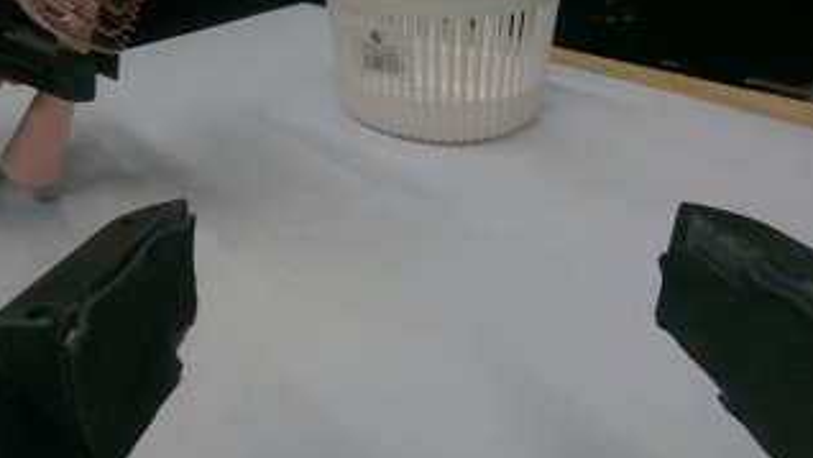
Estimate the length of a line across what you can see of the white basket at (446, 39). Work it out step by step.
Actual span ≈ 14.3 cm
Edges: (328, 17), (556, 17)
Apparent span = 556 − 328 = 228 px
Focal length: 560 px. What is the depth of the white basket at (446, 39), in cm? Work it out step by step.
Distance from the camera = focal length × actual span / apparent span = 560 × 14.3 / 228 = 35.1 cm
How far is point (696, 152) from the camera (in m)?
0.341
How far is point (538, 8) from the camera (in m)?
0.324
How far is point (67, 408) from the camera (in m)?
0.063
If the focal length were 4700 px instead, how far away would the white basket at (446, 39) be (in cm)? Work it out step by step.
Distance from the camera = focal length × actual span / apparent span = 4700 × 14.3 / 228 = 294.8 cm
